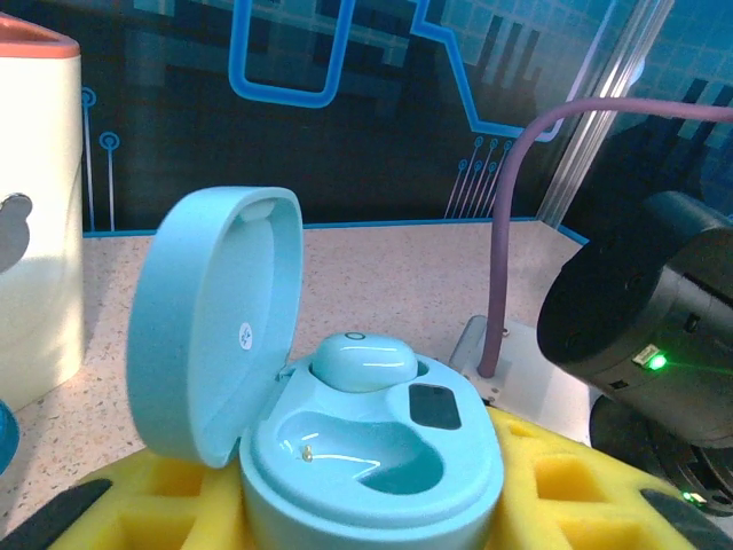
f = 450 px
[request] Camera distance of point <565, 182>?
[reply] 86.2 cm
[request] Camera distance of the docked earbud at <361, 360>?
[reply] 8.3 cm
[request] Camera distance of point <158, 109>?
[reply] 44.6 cm
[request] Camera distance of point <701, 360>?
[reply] 12.9 cm
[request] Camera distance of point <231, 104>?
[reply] 48.1 cm
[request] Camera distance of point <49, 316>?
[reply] 25.4 cm
